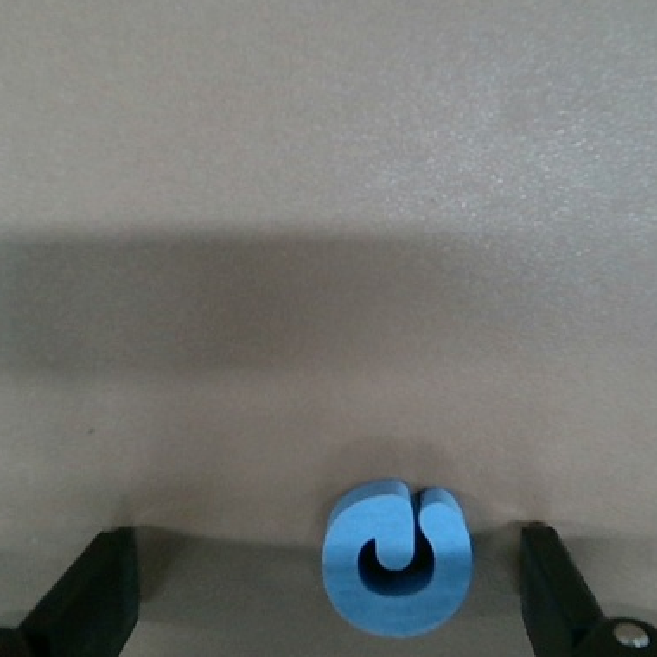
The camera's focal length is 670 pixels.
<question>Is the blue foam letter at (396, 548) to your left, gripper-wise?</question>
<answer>No</answer>
